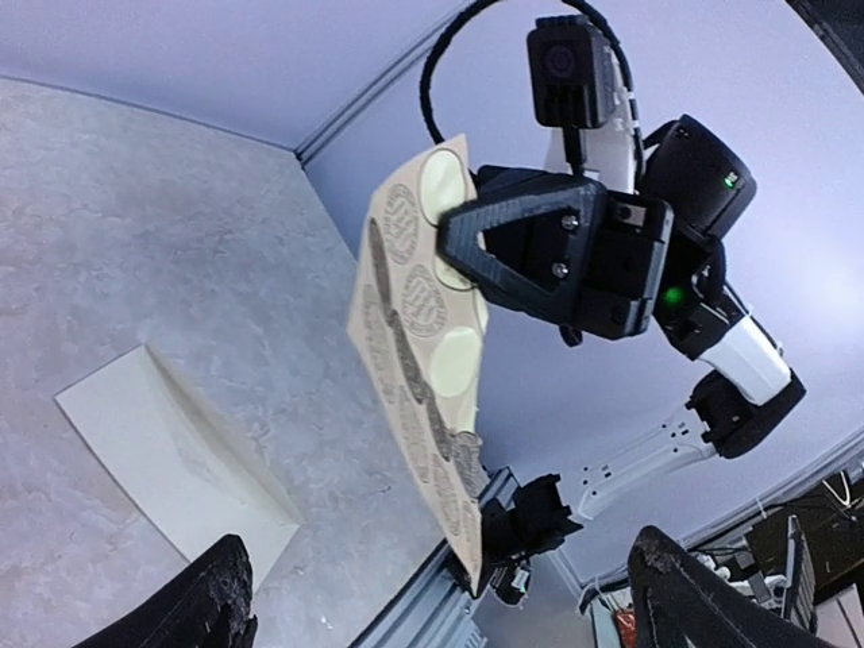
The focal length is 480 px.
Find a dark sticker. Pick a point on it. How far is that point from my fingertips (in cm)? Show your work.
Where the fingertips would meet: pixel (439, 560), depth: about 9.4 cm
Dark sticker: pixel (400, 209), depth: about 14.7 cm
Forward = object depth - fingertip depth = 14.7 - 9.4 = 5.3 cm
Right of the fingertips: about -1.2 cm
Down from the fingertips: about -8.7 cm
Straight-line distance = sqrt(forward^2 + right^2 + down^2) = sqrt(5.3^2 + (-1.2)^2 + (-8.7)^2) = 10.3 cm
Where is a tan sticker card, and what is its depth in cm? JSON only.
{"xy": [419, 317], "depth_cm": 15.4}
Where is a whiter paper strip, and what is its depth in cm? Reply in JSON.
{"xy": [193, 475], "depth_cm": 34.8}
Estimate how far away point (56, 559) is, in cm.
21.7
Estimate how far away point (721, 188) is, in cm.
24.0
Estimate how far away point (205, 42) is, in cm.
53.9
